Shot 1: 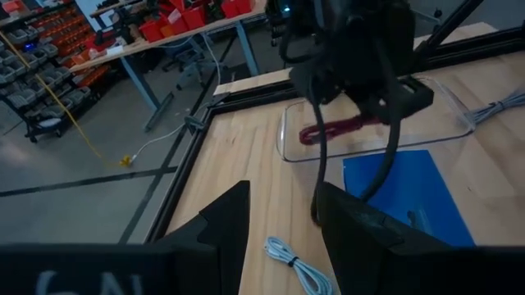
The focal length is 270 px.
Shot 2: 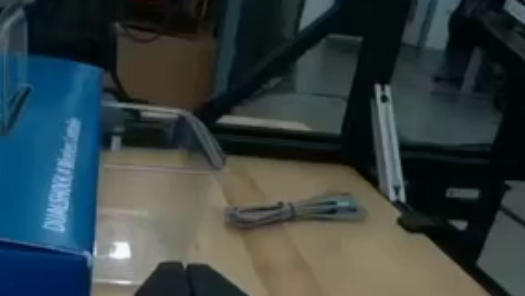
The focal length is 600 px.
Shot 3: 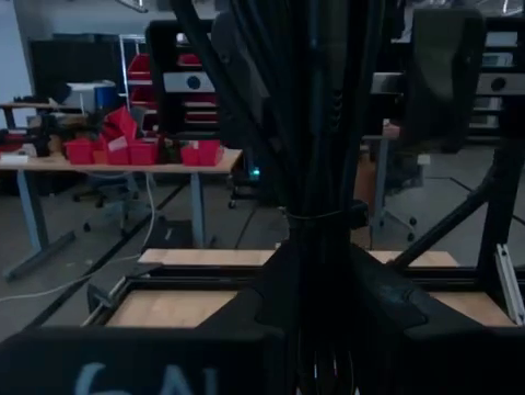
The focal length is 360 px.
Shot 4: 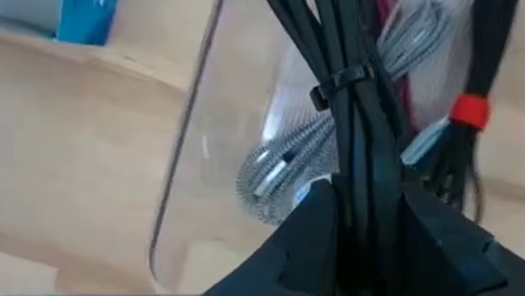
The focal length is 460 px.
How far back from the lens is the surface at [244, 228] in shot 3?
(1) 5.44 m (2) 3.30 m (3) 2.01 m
2
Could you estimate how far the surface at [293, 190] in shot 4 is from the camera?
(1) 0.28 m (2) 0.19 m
1
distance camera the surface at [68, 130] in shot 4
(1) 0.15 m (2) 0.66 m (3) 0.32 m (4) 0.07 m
3
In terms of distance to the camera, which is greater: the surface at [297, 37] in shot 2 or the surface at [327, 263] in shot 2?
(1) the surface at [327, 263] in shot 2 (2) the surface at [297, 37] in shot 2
2
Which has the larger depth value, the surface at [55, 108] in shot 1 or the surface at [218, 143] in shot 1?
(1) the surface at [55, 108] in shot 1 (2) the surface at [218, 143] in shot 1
1
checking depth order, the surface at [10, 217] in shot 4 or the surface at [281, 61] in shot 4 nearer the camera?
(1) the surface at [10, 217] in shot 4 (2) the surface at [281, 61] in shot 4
2
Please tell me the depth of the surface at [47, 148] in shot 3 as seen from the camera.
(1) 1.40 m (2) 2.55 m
2
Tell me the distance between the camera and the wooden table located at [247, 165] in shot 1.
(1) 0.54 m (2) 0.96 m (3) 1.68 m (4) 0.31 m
1
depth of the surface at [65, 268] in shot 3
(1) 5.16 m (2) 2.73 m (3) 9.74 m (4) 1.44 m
2
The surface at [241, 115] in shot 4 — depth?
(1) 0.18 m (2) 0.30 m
2
